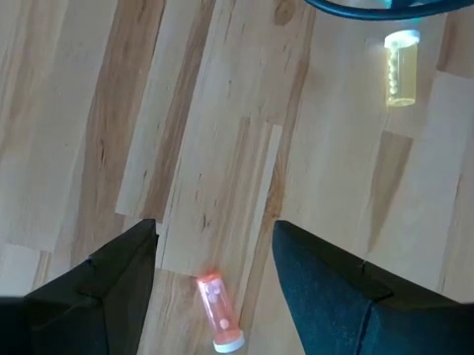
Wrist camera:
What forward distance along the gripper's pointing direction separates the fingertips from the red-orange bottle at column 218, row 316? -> About 13.1cm.
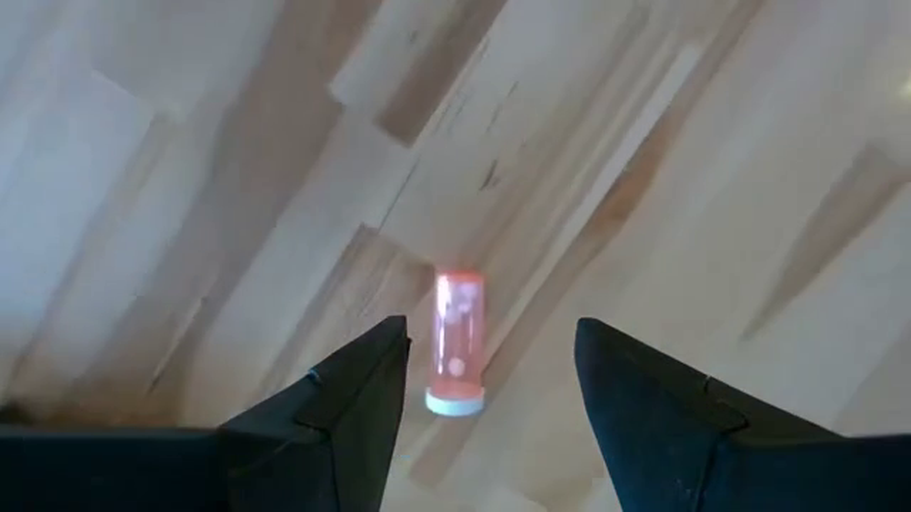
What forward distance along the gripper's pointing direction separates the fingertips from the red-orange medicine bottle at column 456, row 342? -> About 9.8cm.
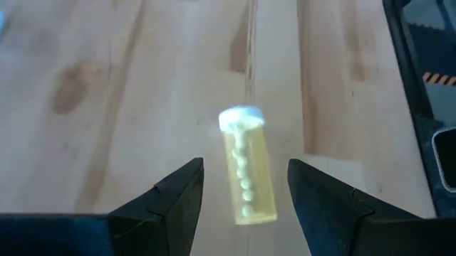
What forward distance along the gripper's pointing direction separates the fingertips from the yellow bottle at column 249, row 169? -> About 2.9cm.
